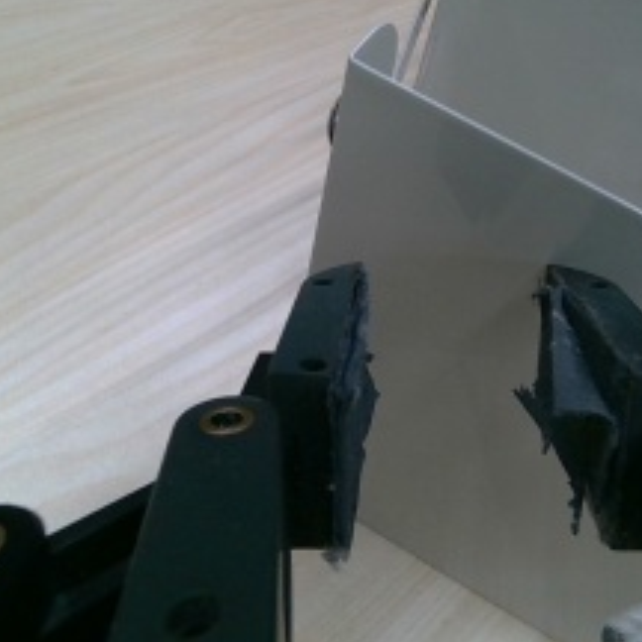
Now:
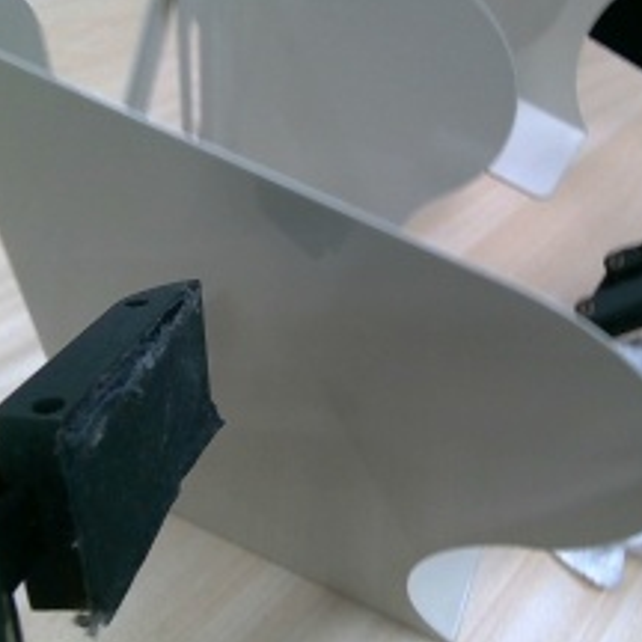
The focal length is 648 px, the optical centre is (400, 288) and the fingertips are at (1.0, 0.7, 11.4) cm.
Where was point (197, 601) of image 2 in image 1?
[381, 602]
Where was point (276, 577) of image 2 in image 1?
[448, 587]
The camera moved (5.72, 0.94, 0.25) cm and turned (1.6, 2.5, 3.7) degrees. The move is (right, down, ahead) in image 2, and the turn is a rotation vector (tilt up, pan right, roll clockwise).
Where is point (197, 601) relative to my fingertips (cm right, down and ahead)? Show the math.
In image 1: (381, 602)
Lens distortion: small
Without the rotation = (381, 602) rotated by (-1.6, -2.5, -3.7) degrees = (373, 627)
Shift in x = 373 - 197 = 176 px
Pixels from centre = 373 - 400 = -27 px
Depth = (focal length · move right - pixels from centre · move ahead) / shift = (648 · 5.72 - (-27) · 0.25) / 176 = (3706.56 - (-6.75)) / 176 = 3713.31 / 176 = 21.1 cm
Right of the camera = (x - centre x) · depth / focal length = (197 - 400) · 21.1 / 648 = -6.6 cm
Down from the camera = (y - centre y) · depth / focal length = (601 - 288) · 21.1 / 648 = 10.2 cm
From the fingertips = (right, down, depth) - fingertips = (-6.6, 10.2, 21.1) - (1.0, 0.7, 11.4) = (-7.6, 9.5, 9.7) cm
Between the fingers? no
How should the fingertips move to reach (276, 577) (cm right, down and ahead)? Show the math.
In image 1: (448, 587)
Lens distortion: small
Without the rotation = (448, 587) rotated by (-1.6, -2.5, -3.7) degrees = (440, 605)
Shift in x = 440 - 276 = 164 px
Pixels from centre = 440 - 400 = 40 px
Depth = (focal length · move right - pixels from centre · move ahead) / shift = (648 · 5.72 - 40 · 0.25) / 164 = (3706.56 - 10) / 164 = 3696.56 / 164 = 22.5 cm
Right of the camera = (x - centre x) · depth / focal length = (276 - 400) · 22.5 / 648 = -4.3 cm
Down from the camera = (y - centre y) · depth / focal length = (577 - 288) · 22.5 / 648 = 10.0 cm
From the fingertips = (right, down, depth) - fingertips = (-4.3, 10.0, 22.5) - (1.0, 0.7, 11.4) = (-5.3, 9.3, 11.1) cm
Between the fingers? no
